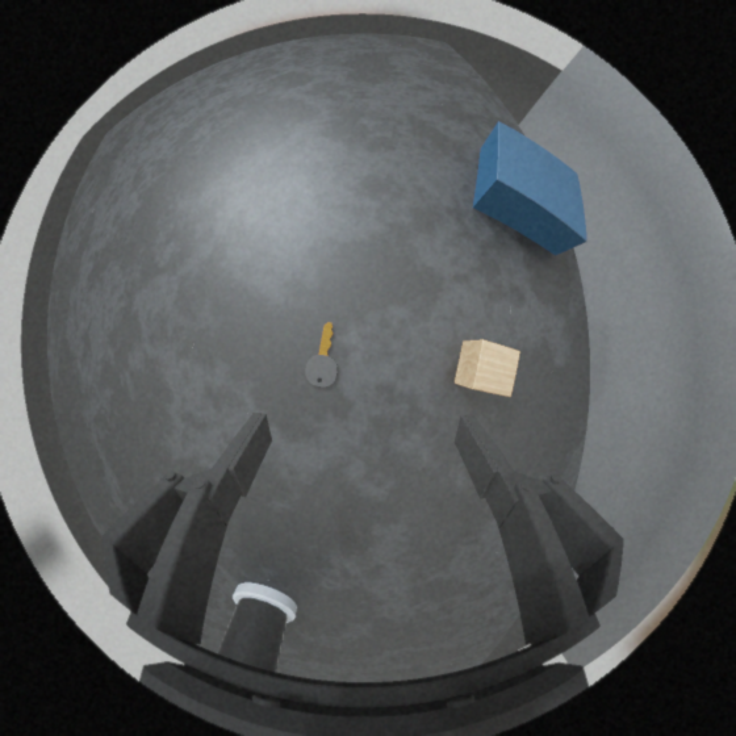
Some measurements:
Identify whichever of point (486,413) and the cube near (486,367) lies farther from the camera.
Point (486,413) is further.

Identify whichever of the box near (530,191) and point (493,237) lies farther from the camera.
Point (493,237) is further.

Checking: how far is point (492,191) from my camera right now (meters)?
I'd say 0.15 m.

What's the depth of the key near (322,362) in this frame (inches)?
It's roughly 7 in from the lens.

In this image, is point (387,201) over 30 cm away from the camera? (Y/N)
N.

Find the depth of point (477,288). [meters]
Approximately 0.19 m.

